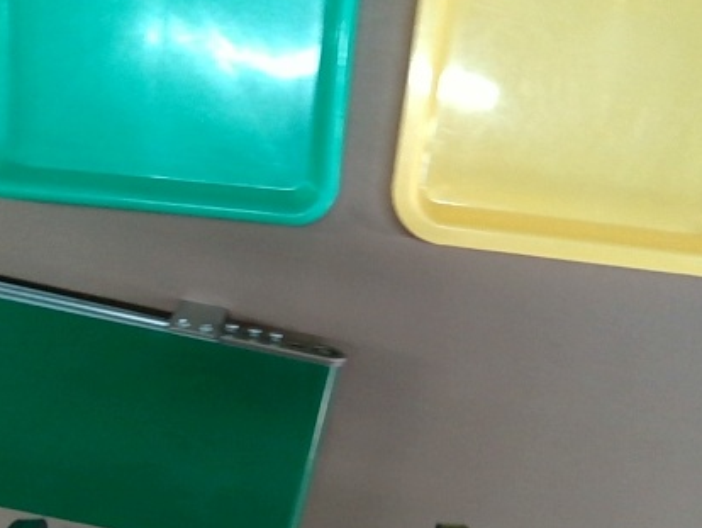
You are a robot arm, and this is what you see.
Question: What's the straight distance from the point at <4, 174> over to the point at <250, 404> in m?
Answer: Approx. 0.228 meters

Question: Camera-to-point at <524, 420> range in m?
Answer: Approx. 0.506 meters

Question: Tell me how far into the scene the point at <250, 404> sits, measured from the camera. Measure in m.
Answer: Approx. 0.421 meters

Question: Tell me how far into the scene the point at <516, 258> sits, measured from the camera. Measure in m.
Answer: Approx. 0.479 meters

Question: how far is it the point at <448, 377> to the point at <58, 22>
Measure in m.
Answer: Approx. 0.368 meters

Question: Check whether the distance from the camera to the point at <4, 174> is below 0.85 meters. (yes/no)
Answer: Yes

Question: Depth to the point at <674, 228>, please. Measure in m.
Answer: Approx. 0.484 meters

